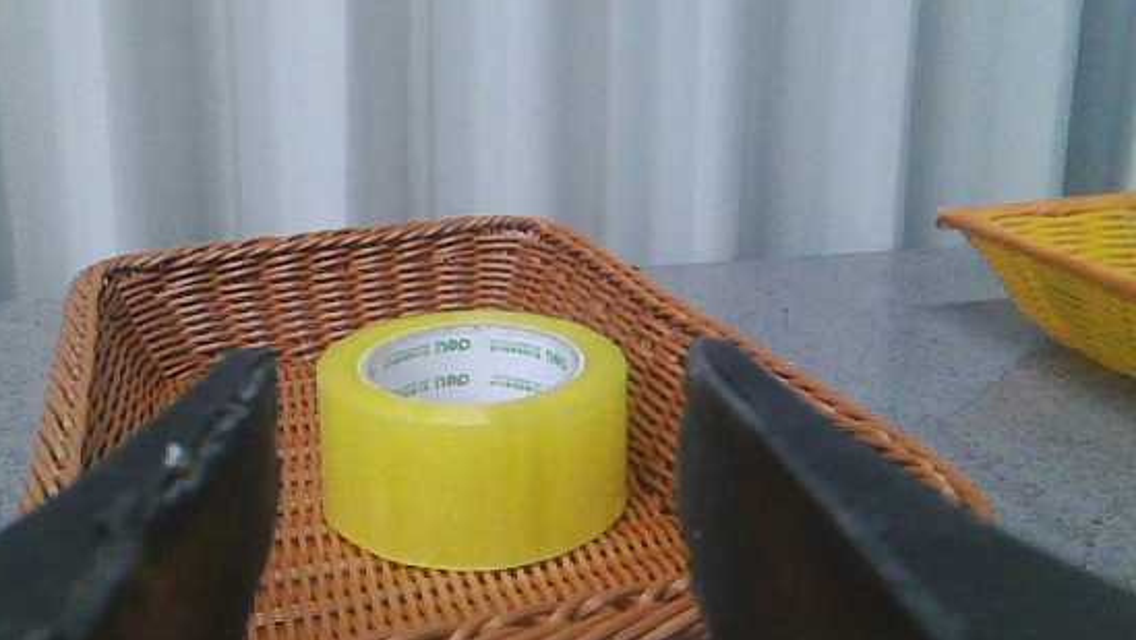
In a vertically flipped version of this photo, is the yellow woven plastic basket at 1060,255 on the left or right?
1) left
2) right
2) right
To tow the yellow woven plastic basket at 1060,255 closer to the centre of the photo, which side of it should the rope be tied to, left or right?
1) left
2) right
1) left
